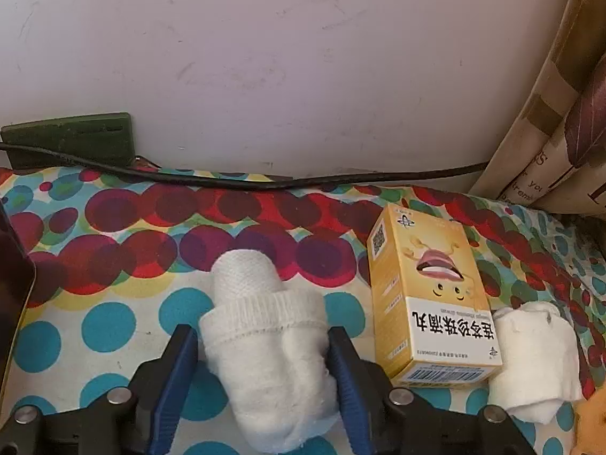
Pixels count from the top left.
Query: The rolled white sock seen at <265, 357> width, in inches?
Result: About 1.5 inches
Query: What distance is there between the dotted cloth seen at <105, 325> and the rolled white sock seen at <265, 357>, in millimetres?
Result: About 72 millimetres
